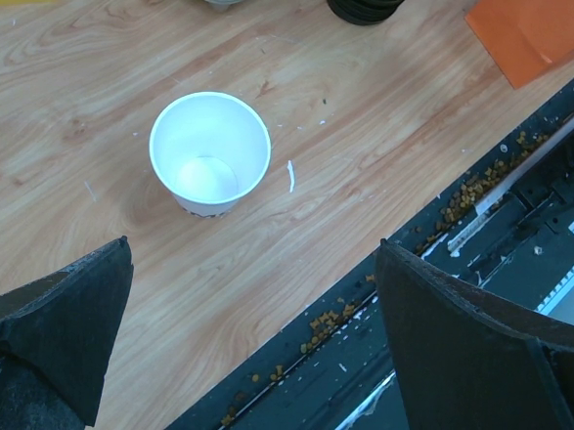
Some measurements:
lateral move to align with the white paper cup (millimetres; count right as positive):
-43
the white paper cup approach depth from the gripper tips (millimetres):
208
